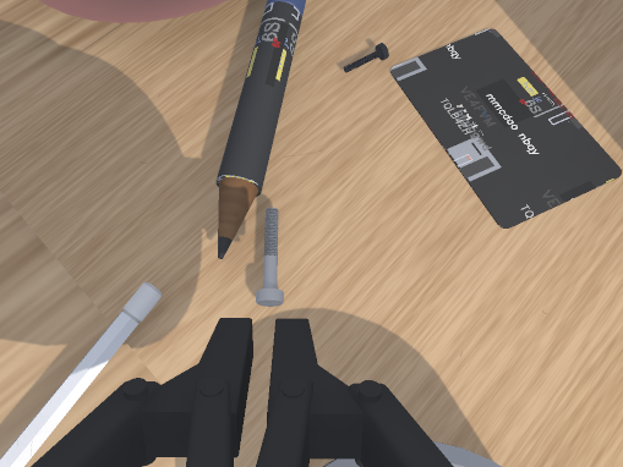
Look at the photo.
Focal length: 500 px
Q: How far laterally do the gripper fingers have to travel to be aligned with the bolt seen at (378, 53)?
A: From here, 4.2 cm right.
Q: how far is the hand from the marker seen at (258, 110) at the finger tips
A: 9.6 cm away.
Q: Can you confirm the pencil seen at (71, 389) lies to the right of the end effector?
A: no
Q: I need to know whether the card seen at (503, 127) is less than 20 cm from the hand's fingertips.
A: yes
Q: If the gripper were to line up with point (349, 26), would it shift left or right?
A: Looks like right.
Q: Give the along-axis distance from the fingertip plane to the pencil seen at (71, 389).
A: Close to 2.0 cm.
